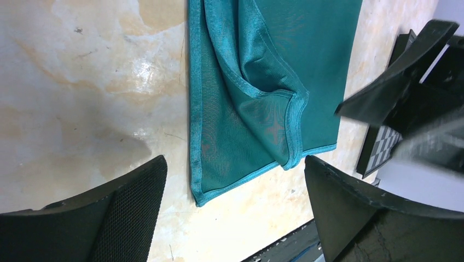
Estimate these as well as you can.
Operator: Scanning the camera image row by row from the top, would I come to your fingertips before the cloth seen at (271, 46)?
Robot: no
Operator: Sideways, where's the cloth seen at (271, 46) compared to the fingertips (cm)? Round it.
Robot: right 3
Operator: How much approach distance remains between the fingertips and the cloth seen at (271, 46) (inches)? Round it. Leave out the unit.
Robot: 4
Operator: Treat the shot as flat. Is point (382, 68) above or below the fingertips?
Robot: above
